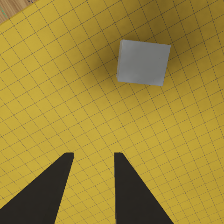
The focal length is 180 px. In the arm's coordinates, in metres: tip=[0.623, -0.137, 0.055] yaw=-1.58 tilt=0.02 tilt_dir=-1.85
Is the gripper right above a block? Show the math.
Block: at (142, 62)
Spot straight below the gripper: (100, 102)
Error right in the image: about 0.041 m
Error up in the image: about 0.048 m
Image right, in the arm's axes = (cos(yaw), sin(yaw)) = (cos(-1.58), sin(-1.58)) = (-0.009, -1.000)
Image up, in the arm's axes = (-sin(yaw), cos(yaw)) = (1.000, -0.009)
Move = error right * image right + error up * image up = 0.041 * (-0.009, -1.000) + 0.048 * (1.000, -0.009) = (0.048, -0.041) m
New position = tip + move = (0.623, -0.137) + (0.048, -0.041) = (0.671, -0.178) m
Length of the move = sqrt(0.048^2 + (-0.041)^2) = 0.063 m
Lined up (within 0.02 m)? 0.063 >= 0.02, so no
